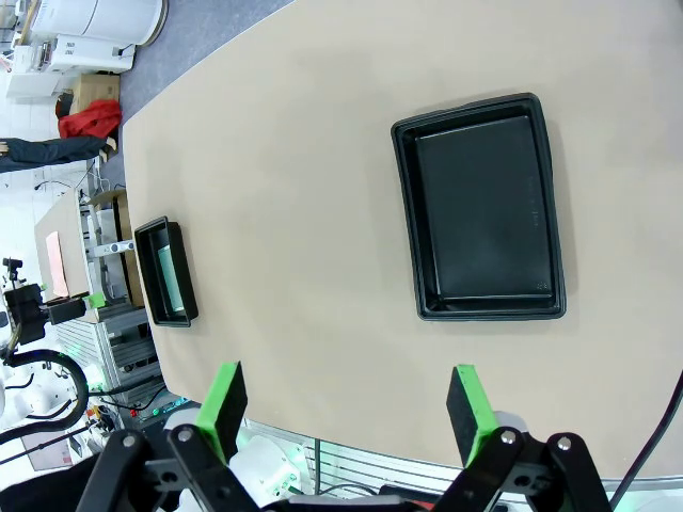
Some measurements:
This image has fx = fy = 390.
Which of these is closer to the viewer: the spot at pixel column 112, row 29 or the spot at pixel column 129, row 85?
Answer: The spot at pixel column 112, row 29
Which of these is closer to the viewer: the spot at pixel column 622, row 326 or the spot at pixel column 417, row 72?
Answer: The spot at pixel column 622, row 326
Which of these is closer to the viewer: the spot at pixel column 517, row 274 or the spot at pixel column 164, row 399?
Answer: The spot at pixel column 517, row 274
